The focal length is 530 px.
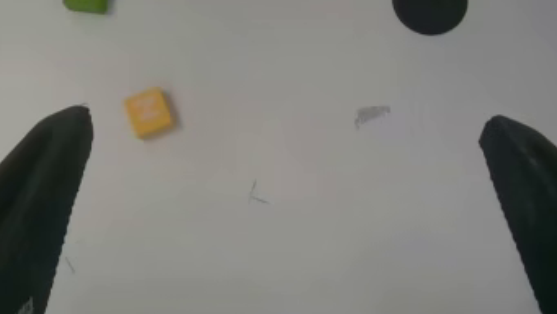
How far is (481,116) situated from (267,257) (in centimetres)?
19.4

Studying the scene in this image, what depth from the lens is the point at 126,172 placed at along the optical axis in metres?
0.394

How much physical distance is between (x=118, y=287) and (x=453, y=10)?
13.06 inches

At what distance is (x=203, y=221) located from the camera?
0.393 m

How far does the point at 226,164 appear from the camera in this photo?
39.9 centimetres

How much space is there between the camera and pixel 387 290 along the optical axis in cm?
39.5

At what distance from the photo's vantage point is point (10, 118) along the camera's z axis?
39.5 cm

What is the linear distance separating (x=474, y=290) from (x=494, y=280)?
16 millimetres

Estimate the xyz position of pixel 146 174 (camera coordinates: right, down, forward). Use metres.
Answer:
(-0.100, 0.013, 0.395)

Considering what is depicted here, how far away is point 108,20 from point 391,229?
0.270 meters

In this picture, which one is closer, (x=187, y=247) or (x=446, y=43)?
(x=187, y=247)

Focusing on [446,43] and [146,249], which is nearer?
[146,249]

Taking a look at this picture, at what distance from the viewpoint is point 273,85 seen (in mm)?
408

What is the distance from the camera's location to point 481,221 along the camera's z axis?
1.327ft

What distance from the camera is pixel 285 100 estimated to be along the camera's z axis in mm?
407

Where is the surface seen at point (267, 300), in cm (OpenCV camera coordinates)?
(-0.9, 10.4, 38.9)

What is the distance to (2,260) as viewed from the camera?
0.082m

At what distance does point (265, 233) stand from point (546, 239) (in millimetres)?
307

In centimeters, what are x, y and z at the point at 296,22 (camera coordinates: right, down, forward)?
(1.3, -10.5, 41.5)

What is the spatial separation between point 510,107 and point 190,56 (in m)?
0.249
